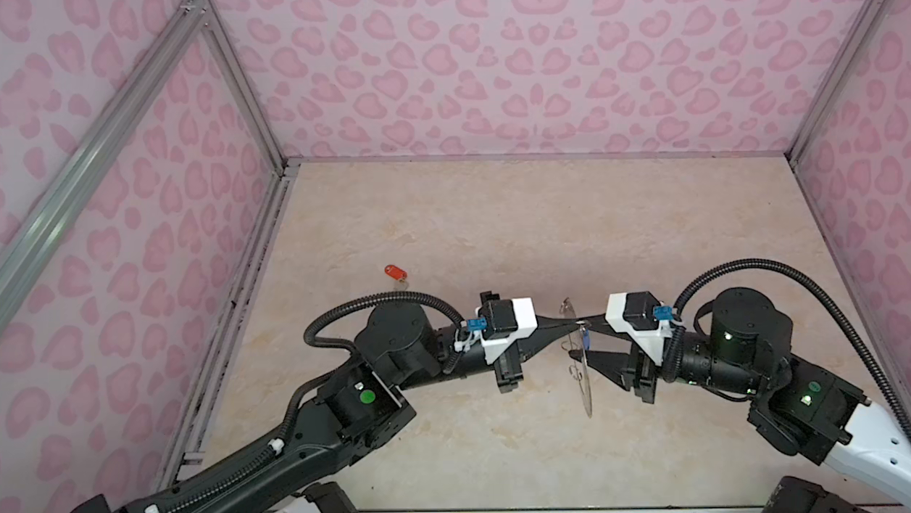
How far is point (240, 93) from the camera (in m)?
1.087
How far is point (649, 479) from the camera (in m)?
0.809
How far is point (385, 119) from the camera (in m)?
1.179
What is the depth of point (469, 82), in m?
1.116
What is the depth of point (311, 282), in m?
1.040
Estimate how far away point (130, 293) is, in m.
0.818
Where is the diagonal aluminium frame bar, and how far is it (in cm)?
(188, 17), 90.0 cm
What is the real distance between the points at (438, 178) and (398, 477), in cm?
60.8
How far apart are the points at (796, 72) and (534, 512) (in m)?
0.948
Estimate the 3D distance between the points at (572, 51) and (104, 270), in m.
0.847
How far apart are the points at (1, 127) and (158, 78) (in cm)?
22.5
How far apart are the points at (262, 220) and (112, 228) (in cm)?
39.4
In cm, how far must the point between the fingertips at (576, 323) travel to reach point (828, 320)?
24.7
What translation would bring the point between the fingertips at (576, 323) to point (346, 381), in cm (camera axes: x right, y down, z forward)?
-24.4, 5.0, -4.3
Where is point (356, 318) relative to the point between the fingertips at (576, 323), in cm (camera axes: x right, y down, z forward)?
-20.3, -3.7, -14.9
